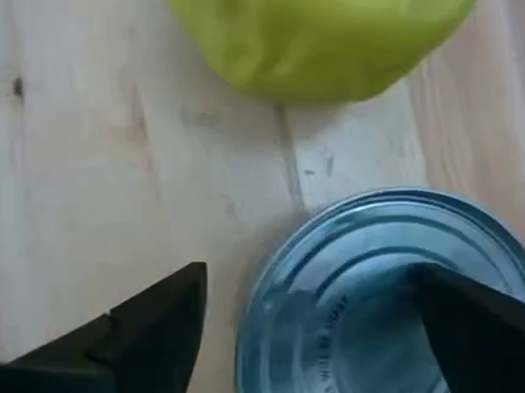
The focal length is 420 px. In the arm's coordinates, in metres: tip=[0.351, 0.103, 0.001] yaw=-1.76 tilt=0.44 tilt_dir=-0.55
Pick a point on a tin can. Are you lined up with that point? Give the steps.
Tin can: at (396, 312)
Where the gripper would land: (315, 279)
Gap right in the image: about 0.020 m
Gap up in the image: about -0.008 m
Image right, in the arm's axes = (cos(yaw), sin(yaw)) = (cos(-1.76), sin(-1.76)) = (-0.188, -0.982)
Image up, in the arm's axes = (-sin(yaw), cos(yaw)) = (0.982, -0.188)
Move = gap right * image right + gap up * image up = 0.020 * (-0.188, -0.982) + (-0.008) * (0.982, -0.188) = (-0.012, -0.018) m
Target = tip + move = (0.351, 0.103) + (-0.012, -0.018) = (0.339, 0.085) m
Length of the move = sqrt((-0.012)^2 + (-0.018)^2) = 0.022 m
Lined up (within 0.02 m)? 0.022 >= 0.02, so no
